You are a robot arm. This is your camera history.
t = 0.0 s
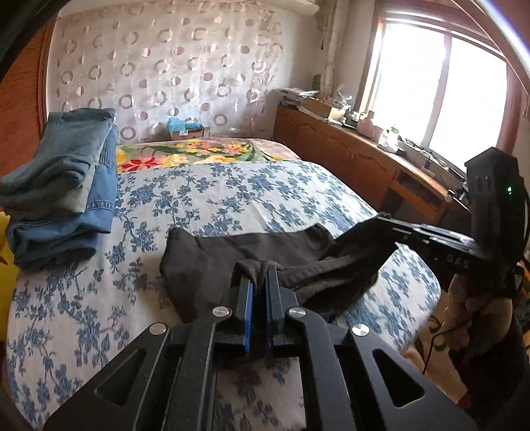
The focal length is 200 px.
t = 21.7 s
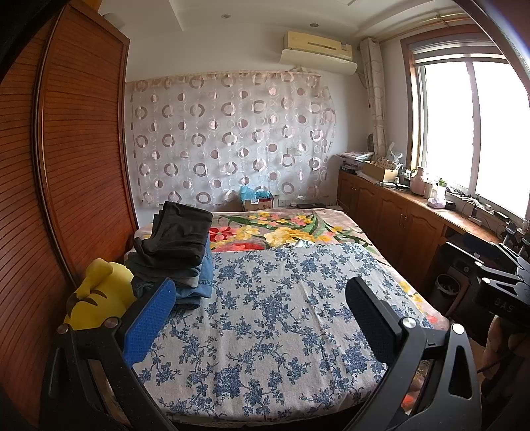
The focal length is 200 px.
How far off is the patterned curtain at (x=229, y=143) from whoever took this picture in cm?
190.8
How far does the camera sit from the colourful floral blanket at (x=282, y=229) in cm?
130.9
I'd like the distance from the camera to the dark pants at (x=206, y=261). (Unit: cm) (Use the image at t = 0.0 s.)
19.0
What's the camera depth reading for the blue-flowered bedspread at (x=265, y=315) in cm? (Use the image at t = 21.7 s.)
38.5
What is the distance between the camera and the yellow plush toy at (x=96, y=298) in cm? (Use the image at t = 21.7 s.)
42.9
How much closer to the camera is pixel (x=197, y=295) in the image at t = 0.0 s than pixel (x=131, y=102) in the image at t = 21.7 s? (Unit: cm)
137.8
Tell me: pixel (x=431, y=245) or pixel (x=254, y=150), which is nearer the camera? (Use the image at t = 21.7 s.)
pixel (x=431, y=245)
